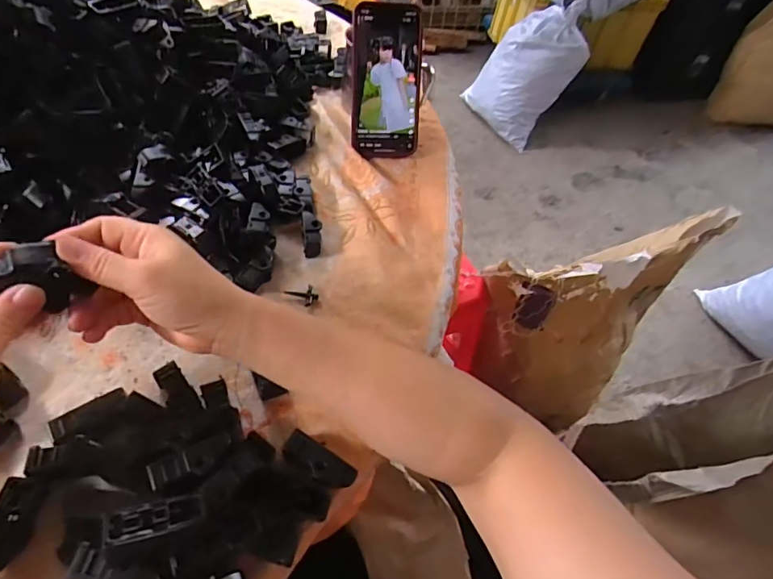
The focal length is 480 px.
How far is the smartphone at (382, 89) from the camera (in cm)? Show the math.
Opposite edges: (386, 1), (386, 158)
Actual span across the view ~ 17.1 cm
Span in the image = 158 - 1 = 157 px
Distance = focal length * actual span / span in the image = 480 * 17.1 / 157 = 52.3 cm
